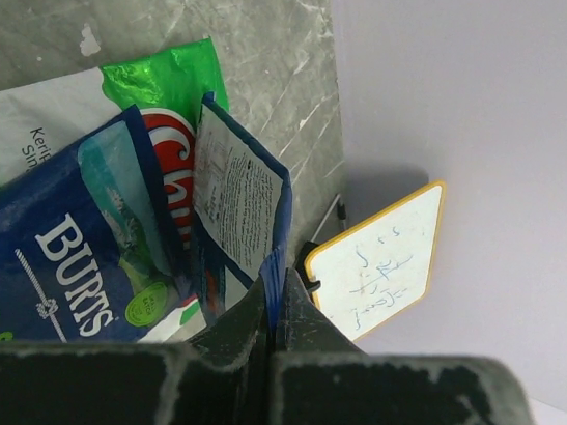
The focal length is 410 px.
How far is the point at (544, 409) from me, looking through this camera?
0.757 m.
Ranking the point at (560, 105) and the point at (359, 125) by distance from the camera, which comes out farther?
The point at (359, 125).
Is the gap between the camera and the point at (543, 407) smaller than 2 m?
Yep.
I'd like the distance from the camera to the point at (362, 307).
0.620 m.
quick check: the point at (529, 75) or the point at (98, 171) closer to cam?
The point at (98, 171).
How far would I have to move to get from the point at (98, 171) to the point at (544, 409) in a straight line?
0.919 m.
